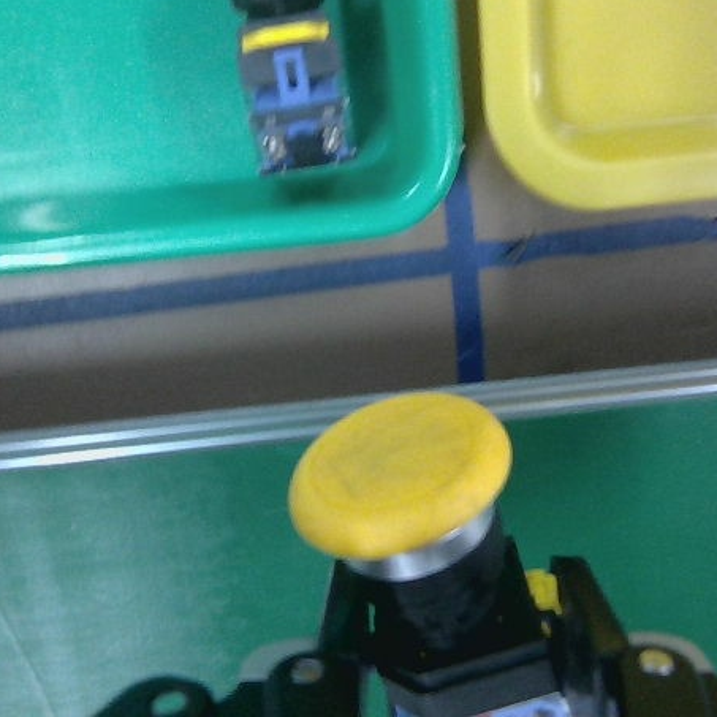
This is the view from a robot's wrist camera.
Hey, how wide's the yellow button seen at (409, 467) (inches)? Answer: That'd be about 1.8 inches.
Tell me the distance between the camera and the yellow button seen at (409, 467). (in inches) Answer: Estimated at 5.7 inches.
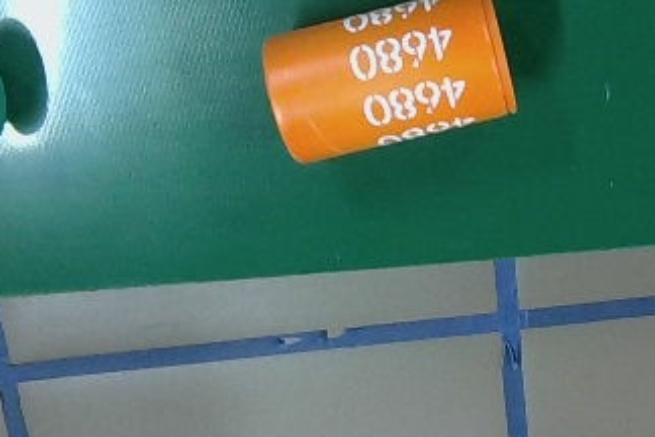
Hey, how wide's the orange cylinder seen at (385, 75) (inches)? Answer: That'd be about 1.8 inches.
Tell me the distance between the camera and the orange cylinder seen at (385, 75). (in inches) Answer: Estimated at 12.2 inches.
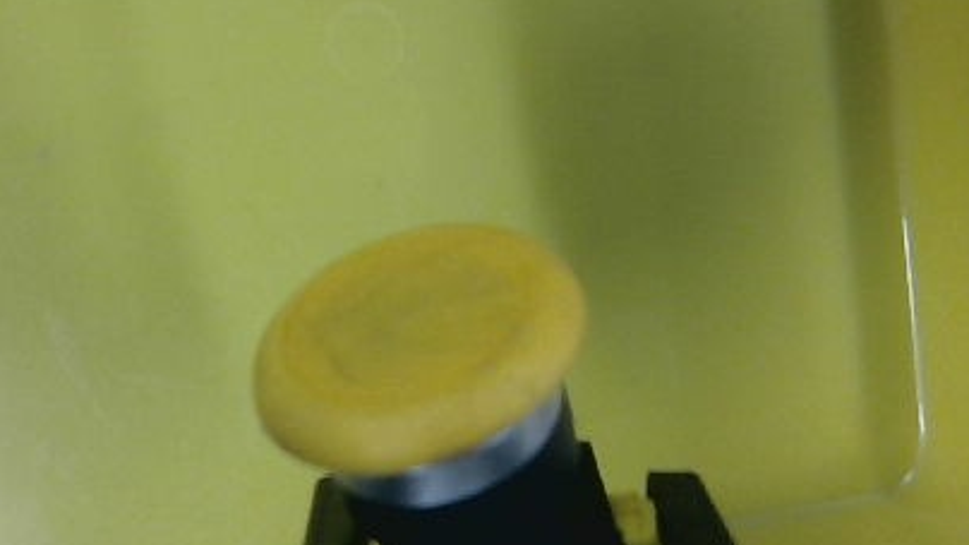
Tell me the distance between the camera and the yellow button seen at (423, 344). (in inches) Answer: Estimated at 5.7 inches.
